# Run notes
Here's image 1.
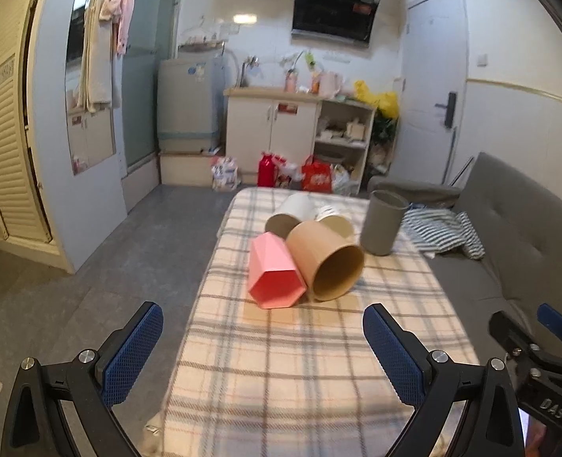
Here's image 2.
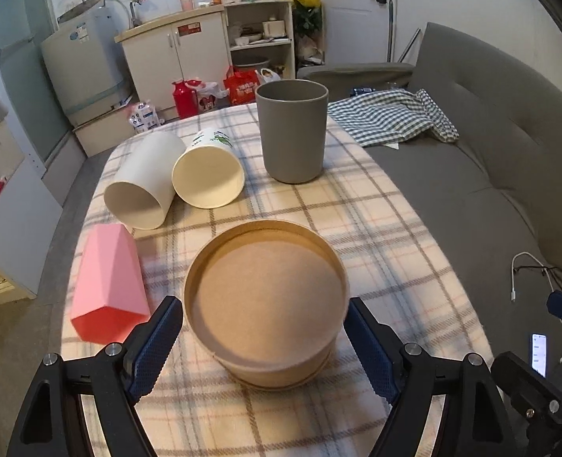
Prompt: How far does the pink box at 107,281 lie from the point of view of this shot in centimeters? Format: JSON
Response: {"estimate_cm": 13.4}

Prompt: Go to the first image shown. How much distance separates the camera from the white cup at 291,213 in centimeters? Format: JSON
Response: {"estimate_cm": 38.0}

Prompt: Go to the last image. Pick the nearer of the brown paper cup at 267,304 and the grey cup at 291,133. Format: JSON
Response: {"estimate": "brown paper cup"}

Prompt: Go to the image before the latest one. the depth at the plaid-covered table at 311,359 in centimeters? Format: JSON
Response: {"estimate_cm": 23.9}

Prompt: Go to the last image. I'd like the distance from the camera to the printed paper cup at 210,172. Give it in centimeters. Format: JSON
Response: {"estimate_cm": 23.1}

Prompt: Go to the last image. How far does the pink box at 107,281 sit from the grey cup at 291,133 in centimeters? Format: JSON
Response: {"estimate_cm": 19.8}

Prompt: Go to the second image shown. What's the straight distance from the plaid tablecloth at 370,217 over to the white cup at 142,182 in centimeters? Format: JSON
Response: {"estimate_cm": 22.3}

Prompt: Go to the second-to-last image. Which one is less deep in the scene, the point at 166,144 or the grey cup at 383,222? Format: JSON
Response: {"estimate": "grey cup at 383,222"}

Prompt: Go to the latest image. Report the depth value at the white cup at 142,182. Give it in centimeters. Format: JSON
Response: {"estimate_cm": 19.2}

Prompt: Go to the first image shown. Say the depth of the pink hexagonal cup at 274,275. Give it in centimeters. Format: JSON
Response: {"estimate_cm": 27.5}

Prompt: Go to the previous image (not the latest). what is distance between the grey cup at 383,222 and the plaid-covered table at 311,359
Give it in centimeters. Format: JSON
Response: {"estimate_cm": 25.9}

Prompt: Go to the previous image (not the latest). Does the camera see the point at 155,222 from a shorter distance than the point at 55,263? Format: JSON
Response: {"estimate": false}

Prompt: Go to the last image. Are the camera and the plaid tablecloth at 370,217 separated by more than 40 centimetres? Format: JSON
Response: {"estimate": false}

